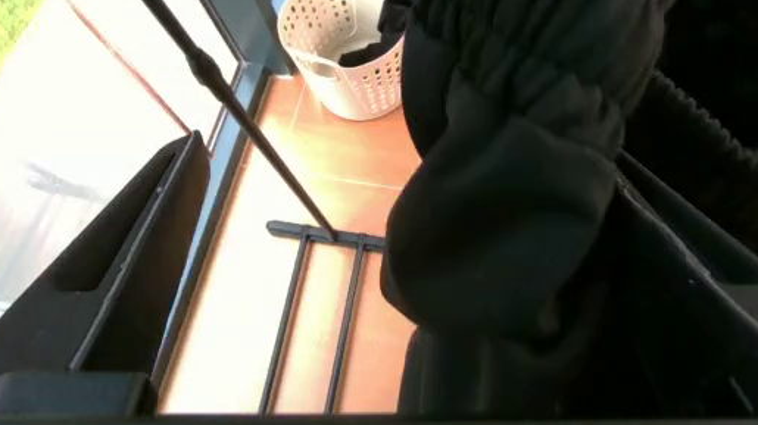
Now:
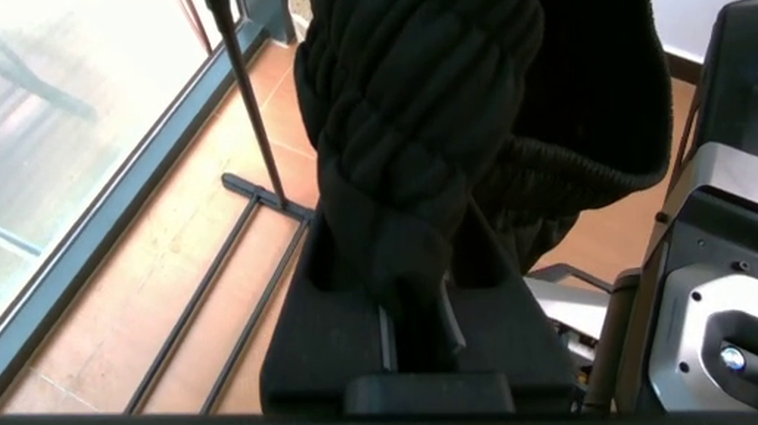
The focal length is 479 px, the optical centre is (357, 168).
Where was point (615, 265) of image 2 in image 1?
hidden
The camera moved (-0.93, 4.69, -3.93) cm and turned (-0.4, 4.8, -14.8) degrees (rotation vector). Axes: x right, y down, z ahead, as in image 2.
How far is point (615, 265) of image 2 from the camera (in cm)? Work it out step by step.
Same point in image 1: hidden, so can't triangulate
Depth ≈ 145.5 cm
